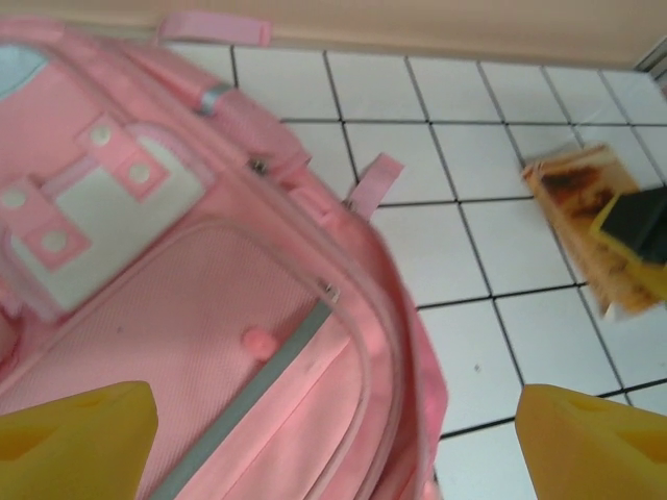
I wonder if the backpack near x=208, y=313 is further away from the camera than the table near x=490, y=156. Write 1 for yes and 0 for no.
0
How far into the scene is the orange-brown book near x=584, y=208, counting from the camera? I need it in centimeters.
41.6cm
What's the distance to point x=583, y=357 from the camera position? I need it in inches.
14.4in
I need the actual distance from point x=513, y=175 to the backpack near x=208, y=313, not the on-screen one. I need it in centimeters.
36.1cm
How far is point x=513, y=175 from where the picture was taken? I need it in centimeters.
44.2cm
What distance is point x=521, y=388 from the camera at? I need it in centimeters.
34.0cm
